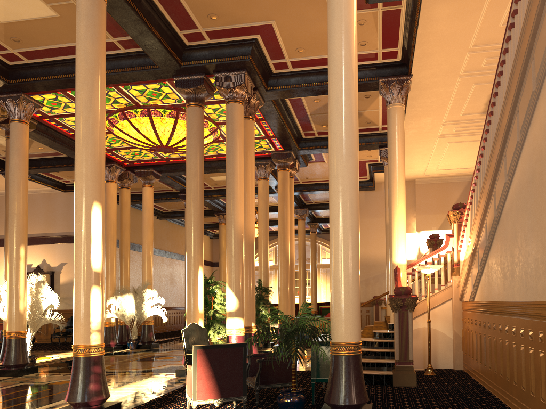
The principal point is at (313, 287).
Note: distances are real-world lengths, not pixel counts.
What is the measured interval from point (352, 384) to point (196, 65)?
6904 millimetres

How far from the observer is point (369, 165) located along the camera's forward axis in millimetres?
16230

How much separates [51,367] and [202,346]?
24.4ft

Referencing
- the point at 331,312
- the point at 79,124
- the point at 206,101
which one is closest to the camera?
the point at 331,312

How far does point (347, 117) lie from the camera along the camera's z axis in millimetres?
5268

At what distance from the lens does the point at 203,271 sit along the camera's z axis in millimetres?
9217

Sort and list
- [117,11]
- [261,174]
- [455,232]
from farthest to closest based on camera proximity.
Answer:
[261,174]
[455,232]
[117,11]

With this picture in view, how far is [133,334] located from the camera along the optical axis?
14864 mm

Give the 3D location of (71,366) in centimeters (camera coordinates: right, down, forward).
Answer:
(-559, 188, 1092)

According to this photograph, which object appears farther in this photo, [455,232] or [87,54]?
[455,232]

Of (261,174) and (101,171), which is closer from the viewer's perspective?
(101,171)

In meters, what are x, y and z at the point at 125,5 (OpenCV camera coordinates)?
(-2.82, -4.22, 6.93)

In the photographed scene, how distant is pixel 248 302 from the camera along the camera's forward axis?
9754 mm

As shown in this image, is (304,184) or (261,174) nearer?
(261,174)

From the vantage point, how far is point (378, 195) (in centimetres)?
1930

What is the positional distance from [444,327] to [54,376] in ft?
26.1

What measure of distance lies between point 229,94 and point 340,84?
4.50 m

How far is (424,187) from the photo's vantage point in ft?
61.7

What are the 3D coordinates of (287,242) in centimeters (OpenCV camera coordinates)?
(-67, -132, 1377)

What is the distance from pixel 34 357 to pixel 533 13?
36.4 ft

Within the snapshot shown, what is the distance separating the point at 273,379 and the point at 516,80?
4.67 meters

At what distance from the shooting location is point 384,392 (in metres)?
7.01

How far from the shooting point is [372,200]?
19323 mm
